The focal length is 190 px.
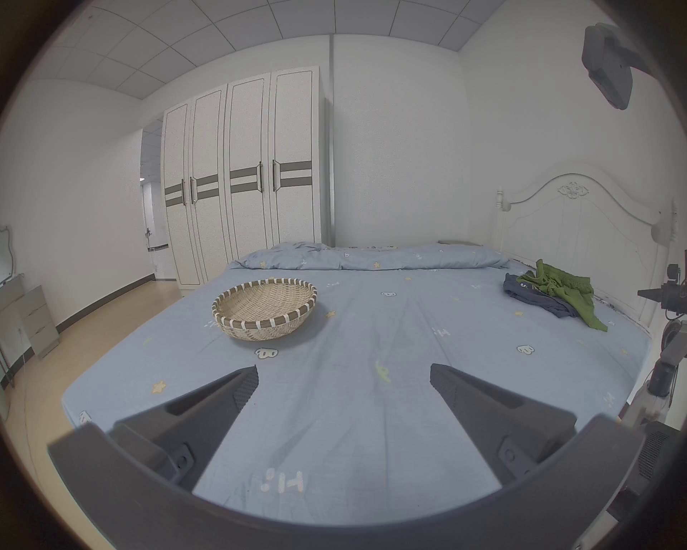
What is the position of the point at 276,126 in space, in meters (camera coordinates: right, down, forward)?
(-0.509, -1.137, 1.128)

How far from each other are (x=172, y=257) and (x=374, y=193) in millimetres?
2187

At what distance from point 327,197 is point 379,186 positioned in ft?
1.77

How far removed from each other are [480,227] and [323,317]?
1.97m

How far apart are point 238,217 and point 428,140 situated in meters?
2.00

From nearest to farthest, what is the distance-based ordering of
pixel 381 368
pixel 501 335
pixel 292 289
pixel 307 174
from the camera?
pixel 381 368, pixel 501 335, pixel 292 289, pixel 307 174

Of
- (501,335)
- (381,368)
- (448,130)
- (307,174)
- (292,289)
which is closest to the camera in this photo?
(381,368)

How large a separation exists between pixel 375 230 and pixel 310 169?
3.040 ft

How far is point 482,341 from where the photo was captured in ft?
1.20

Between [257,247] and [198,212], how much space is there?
0.67 meters

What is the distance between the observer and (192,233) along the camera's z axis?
1.39 m

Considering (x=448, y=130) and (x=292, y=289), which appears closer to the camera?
(x=292, y=289)

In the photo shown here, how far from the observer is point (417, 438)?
0.622ft

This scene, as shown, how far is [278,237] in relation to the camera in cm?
141.9

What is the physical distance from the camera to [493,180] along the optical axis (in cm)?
131.7

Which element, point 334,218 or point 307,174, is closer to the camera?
point 307,174

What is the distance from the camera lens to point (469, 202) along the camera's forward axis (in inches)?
69.85

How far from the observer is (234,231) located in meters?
1.40

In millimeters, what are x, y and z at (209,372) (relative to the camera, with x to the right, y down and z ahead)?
(-260, 189, 285)

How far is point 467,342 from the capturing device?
0.37 m

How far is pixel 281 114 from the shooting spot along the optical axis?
1.10 meters

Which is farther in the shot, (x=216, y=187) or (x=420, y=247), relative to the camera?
(x=216, y=187)

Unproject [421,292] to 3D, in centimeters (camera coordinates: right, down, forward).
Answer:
(28.6, 6.3, 64.7)
